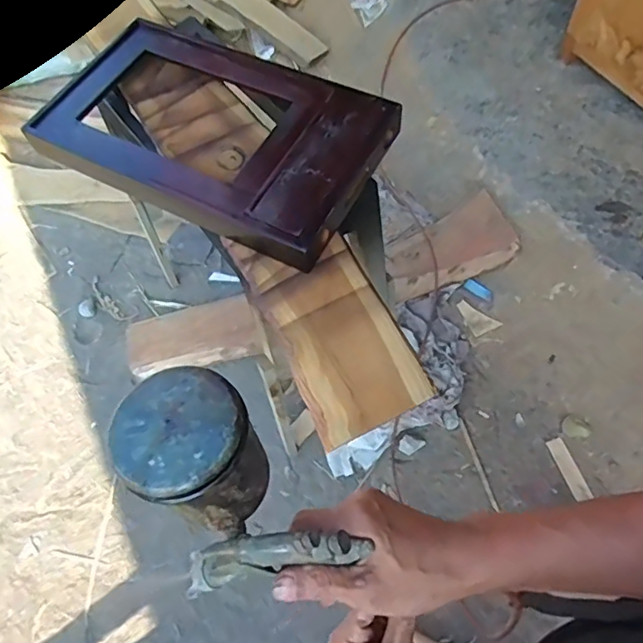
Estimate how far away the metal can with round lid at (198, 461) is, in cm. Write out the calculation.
Endpoints: (116, 409), (269, 480)
True span ≈ 10.8 cm
Span in pixels = √((269 - 116)² + (480 - 409)²) = 169 px
Focal length ≈ 550 px
Distance from the camera = focal length · true span / span in pixels = 550 · 10.8 / 169 = 35.1 cm
